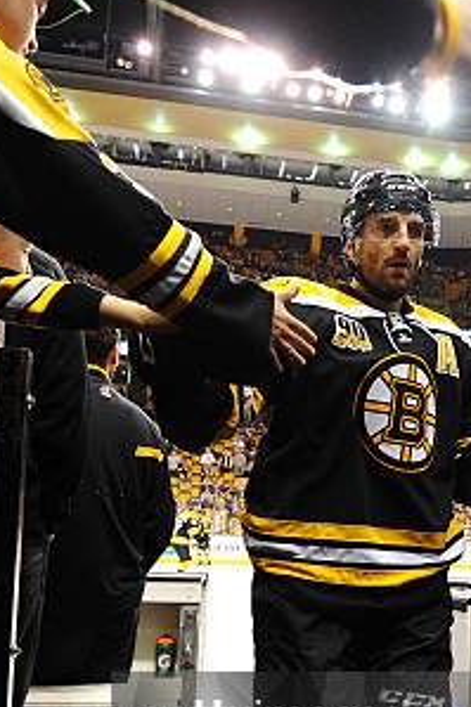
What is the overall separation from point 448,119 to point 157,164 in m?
3.19

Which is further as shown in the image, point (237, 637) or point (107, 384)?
point (237, 637)

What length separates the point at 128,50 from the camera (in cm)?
784

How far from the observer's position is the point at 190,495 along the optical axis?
6770 mm

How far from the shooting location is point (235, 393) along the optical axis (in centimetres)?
145

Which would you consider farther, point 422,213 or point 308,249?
point 308,249

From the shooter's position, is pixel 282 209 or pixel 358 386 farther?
pixel 282 209

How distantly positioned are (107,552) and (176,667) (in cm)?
101

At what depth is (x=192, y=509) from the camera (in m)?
6.24

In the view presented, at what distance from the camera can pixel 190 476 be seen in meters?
7.10

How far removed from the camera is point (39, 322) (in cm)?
99

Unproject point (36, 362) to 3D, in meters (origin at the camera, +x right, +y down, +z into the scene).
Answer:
(-0.37, 0.02, 1.33)

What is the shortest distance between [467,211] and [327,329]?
27.5 feet

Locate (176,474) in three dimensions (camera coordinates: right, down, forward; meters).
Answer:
(-0.59, 1.21, 6.93)

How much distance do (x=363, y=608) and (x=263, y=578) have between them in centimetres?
23

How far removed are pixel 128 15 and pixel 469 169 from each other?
4094 mm

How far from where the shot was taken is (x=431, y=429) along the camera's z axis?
1.58 meters

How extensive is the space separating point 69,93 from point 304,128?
96.7 inches

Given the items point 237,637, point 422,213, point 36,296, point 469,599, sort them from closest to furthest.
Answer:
1. point 36,296
2. point 422,213
3. point 469,599
4. point 237,637

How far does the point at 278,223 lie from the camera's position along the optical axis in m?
10.3

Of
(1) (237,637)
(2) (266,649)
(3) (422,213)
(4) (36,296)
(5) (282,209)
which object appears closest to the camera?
(4) (36,296)

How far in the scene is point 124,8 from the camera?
316 inches

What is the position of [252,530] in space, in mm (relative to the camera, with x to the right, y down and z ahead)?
(38, 400, 1550)
